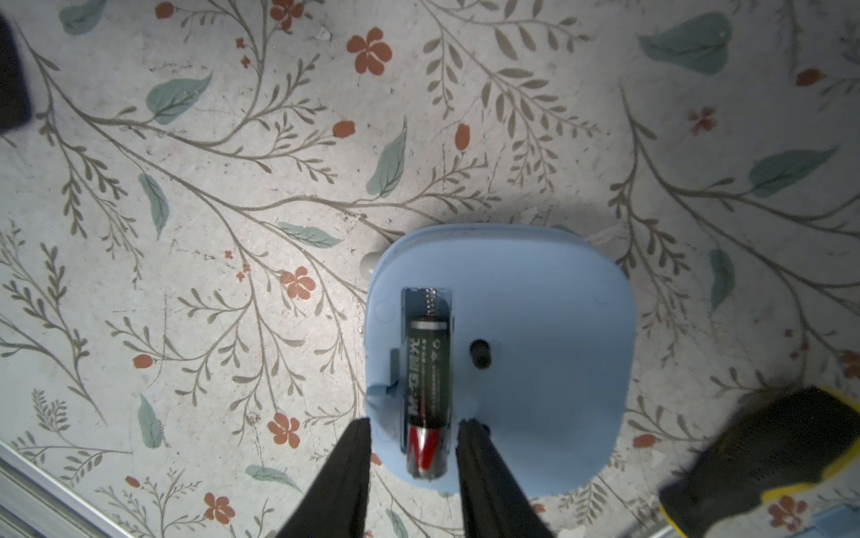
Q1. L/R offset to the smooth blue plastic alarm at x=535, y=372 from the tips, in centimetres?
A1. 3.8 centimetres right

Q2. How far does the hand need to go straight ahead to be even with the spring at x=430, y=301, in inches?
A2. about 0.8 inches

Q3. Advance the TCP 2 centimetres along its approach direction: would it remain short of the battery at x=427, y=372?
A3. no

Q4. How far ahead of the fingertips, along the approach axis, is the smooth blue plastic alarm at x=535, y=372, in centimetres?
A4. about 1.2 centimetres

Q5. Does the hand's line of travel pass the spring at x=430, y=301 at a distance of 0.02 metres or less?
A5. no

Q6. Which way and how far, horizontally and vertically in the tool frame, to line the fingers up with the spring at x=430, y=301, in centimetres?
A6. 0.4 centimetres right, 3.4 centimetres up

